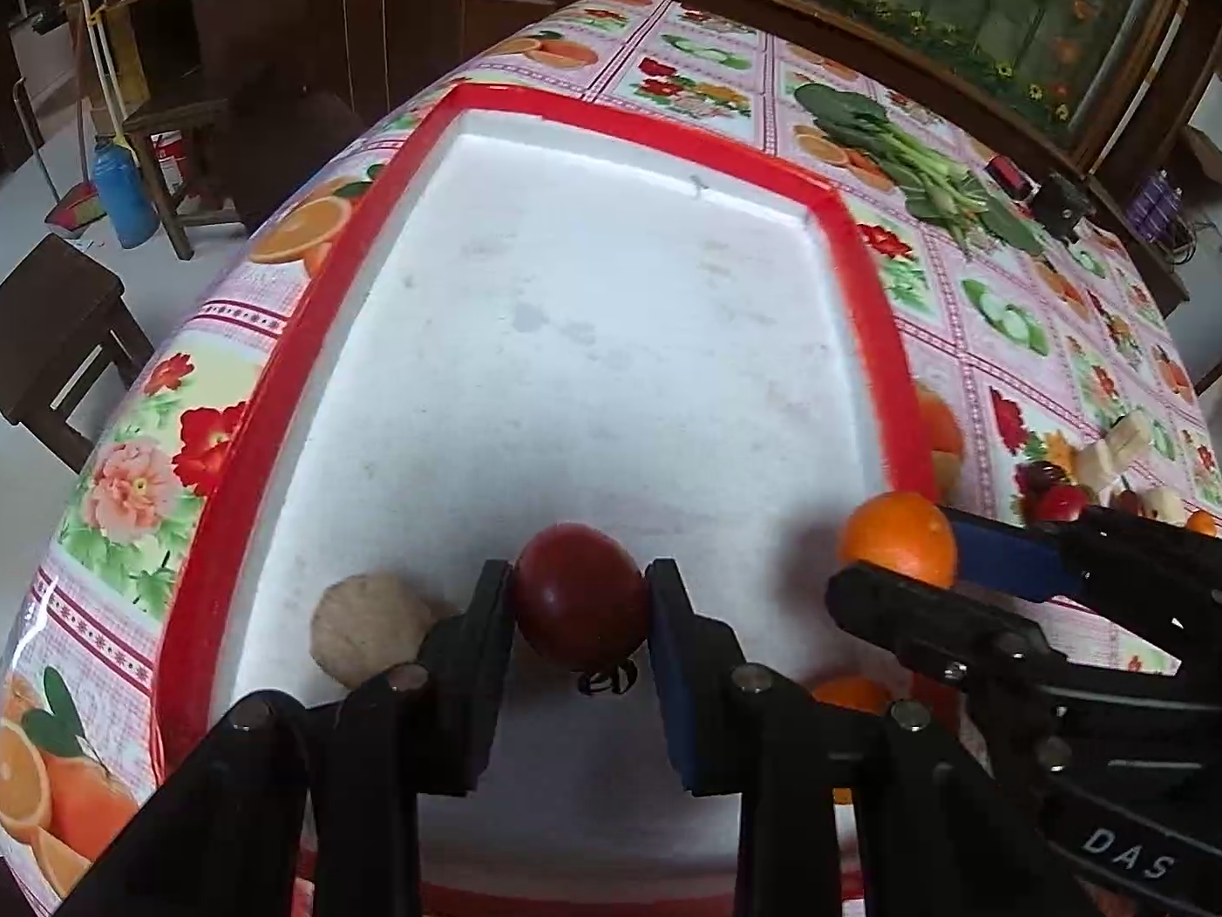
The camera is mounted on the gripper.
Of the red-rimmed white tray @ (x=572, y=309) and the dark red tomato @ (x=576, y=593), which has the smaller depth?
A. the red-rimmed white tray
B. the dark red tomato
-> B
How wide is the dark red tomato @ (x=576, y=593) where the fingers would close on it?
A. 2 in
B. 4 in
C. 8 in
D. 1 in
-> D
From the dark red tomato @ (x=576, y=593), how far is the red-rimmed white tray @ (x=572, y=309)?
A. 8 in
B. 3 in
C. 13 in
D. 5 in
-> D
